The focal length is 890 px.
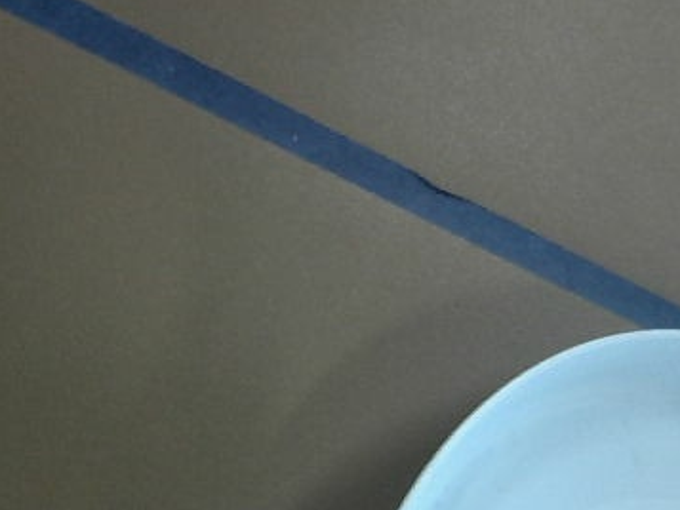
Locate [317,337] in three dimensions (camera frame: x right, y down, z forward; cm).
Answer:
(-0.5, 1.8, 19.6)

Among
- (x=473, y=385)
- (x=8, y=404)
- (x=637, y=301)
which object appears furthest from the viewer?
(x=637, y=301)

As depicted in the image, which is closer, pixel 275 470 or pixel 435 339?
pixel 275 470

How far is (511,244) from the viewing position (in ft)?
0.720

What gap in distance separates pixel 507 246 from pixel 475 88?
0.131 feet

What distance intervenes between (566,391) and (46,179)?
120 mm

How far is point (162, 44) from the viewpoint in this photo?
197 millimetres

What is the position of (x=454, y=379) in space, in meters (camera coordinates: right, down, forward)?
(0.026, 0.029, 0.207)

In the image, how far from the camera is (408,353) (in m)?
0.204

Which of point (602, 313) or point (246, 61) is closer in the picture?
point (246, 61)

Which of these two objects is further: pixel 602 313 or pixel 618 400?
pixel 602 313

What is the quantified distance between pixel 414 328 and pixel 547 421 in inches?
1.41

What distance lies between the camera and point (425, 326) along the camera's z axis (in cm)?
20.7

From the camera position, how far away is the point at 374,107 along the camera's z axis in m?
0.213

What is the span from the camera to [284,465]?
187mm

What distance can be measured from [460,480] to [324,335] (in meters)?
0.043

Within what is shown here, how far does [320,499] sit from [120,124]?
0.091 m

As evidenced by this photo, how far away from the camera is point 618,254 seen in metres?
0.231

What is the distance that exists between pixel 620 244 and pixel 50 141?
0.141m

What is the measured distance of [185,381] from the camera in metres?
0.182

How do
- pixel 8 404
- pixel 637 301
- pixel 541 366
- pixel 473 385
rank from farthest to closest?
1. pixel 637 301
2. pixel 473 385
3. pixel 541 366
4. pixel 8 404

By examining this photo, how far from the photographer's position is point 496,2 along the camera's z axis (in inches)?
9.15

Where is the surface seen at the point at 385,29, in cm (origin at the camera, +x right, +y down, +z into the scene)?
(1.1, -5.4, 21.9)
